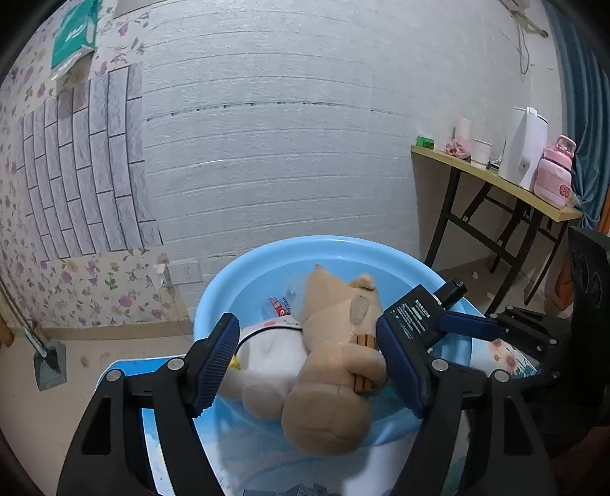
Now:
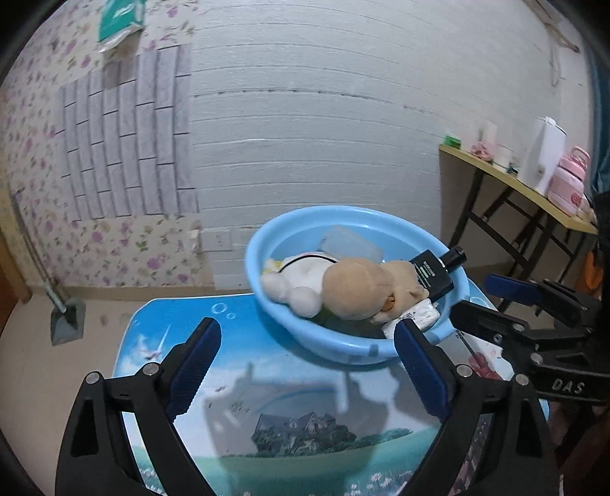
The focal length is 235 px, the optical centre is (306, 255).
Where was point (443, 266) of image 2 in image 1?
[440, 303]
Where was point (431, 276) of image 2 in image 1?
[425, 317]
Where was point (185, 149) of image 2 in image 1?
[142, 179]
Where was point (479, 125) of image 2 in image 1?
[451, 121]
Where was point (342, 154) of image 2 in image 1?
[309, 168]
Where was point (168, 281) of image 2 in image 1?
[142, 318]
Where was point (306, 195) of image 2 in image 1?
[274, 216]
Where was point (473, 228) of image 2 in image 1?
[453, 229]
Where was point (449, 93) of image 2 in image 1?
[418, 91]
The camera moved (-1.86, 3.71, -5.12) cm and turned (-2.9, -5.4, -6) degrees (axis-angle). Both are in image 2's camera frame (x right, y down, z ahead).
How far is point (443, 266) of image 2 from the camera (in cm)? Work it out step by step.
Same point in image 1: (440, 303)
Lens distortion: too large to triangulate
Depth by eye ≈ 23.1 cm
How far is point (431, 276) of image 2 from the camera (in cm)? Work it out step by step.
Same point in image 1: (425, 317)
Lens distortion: too large to triangulate
Depth by eye ≈ 23.3 cm
